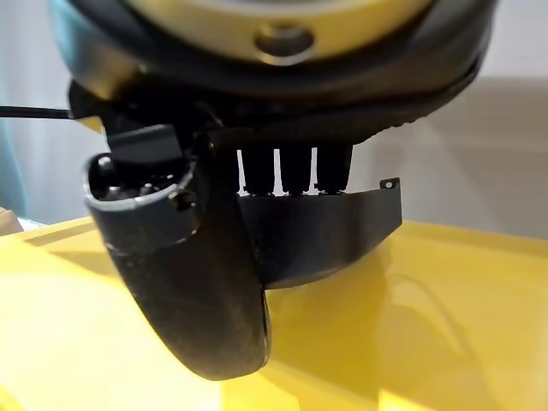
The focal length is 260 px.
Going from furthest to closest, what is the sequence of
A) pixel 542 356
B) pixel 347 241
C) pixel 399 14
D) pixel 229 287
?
pixel 542 356 > pixel 347 241 > pixel 229 287 > pixel 399 14

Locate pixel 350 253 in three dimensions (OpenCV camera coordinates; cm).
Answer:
(2.9, 1.4, 9.7)

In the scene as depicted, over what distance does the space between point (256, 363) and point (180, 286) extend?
3.9 centimetres

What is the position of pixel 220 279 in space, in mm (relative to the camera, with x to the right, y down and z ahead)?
(-13, 16, 63)

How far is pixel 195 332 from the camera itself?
0.067 m

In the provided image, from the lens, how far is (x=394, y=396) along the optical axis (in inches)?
5.21

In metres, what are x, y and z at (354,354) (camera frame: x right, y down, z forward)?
(0.047, 0.080, 0.150)

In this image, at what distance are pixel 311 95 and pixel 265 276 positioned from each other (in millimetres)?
53

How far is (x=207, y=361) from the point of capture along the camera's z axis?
0.244 ft

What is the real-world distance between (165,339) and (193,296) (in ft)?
0.056

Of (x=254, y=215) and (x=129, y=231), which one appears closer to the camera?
(x=129, y=231)

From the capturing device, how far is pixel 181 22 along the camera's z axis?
0.140 ft

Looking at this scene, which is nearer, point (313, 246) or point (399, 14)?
point (399, 14)

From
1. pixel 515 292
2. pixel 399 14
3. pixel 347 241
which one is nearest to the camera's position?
pixel 399 14

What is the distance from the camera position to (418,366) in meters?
0.142

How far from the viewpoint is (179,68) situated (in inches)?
1.86

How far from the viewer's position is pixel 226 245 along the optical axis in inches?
2.46

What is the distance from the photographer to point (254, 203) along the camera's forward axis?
0.081 meters

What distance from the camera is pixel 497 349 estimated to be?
0.150m

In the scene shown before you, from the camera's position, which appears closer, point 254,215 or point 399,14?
point 399,14

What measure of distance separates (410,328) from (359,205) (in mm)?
113

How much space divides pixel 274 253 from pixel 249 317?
0.066ft
